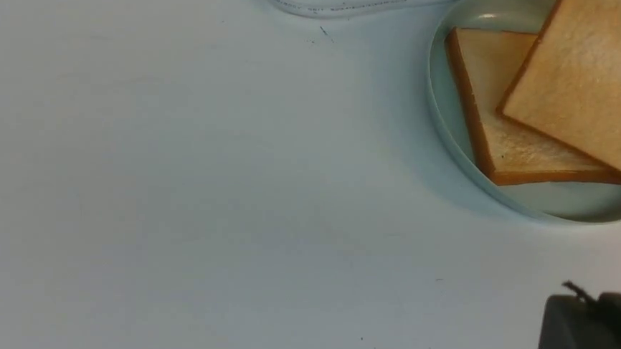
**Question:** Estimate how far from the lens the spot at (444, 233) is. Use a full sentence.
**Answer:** The z-distance from the camera to the spot at (444, 233) is 38.8 cm.

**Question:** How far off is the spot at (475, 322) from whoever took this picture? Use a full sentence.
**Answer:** The spot at (475, 322) sits 36.7 cm from the camera.

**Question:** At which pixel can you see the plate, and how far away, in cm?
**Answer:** (445, 120), 42.3 cm

